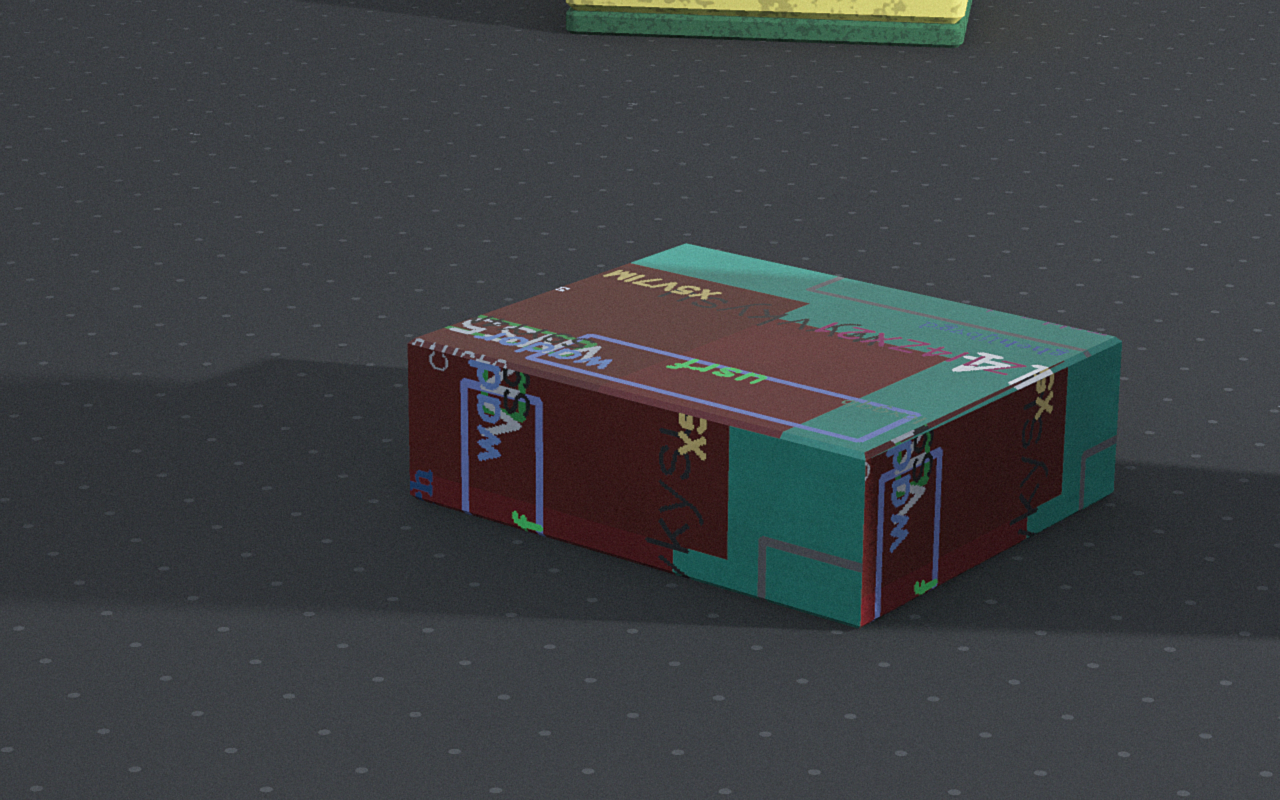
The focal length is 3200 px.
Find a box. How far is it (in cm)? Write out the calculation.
Position in the image: (766, 427)
Edges: (408, 357), (1089, 504)
Size in pixels = √((1089 - 408)² + (504 - 357)²) = 697 px
Real size ≈ 10.7 cm
Depth = focal length · real size / size in pixels = 3200 · 10.7 / 697 = 49.1 cm
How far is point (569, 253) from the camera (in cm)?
62.7
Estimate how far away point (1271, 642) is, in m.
0.444
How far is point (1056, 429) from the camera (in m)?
0.480
